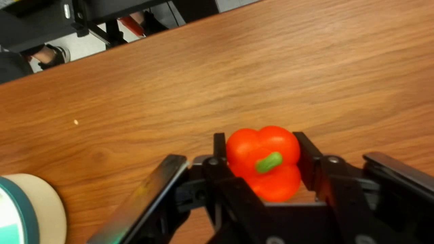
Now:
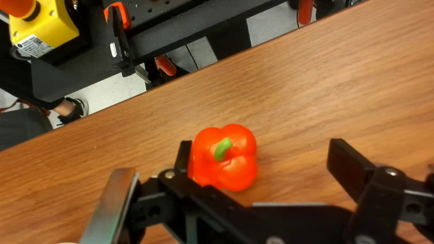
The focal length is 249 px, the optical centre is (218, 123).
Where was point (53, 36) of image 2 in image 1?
out of view
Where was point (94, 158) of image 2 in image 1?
[47, 108]
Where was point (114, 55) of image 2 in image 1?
[67, 17]
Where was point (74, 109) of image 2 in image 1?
[55, 57]
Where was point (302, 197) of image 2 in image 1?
[206, 153]
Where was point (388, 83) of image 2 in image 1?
[285, 69]
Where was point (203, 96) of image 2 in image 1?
[140, 63]
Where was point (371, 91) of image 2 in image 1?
[271, 74]
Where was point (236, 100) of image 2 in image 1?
[167, 70]
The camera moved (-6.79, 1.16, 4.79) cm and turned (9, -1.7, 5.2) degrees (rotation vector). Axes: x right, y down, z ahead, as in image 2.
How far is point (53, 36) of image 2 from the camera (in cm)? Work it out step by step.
Same point in image 1: out of view, so can't triangulate
Depth by eye ≈ 31.6 cm
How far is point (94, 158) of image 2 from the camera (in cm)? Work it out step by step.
Same point in image 1: (47, 108)
Lens distortion: small
Without the rotation = (47, 108) rotated by (-9, 1.7, -5.2) degrees = (58, 162)
Disparity in x = 58 - 94 = -36 px
Pixels from centre = 58 - 218 = -160 px
Depth = (focal length × move right - pixels from centre × move ahead) / disparity = (249 × (-6.79) - (-160) × 4.79) / (-36) = (-1690.71 - (-766.4)) / (-36) = -924.31 / (-36) = 25.7 cm
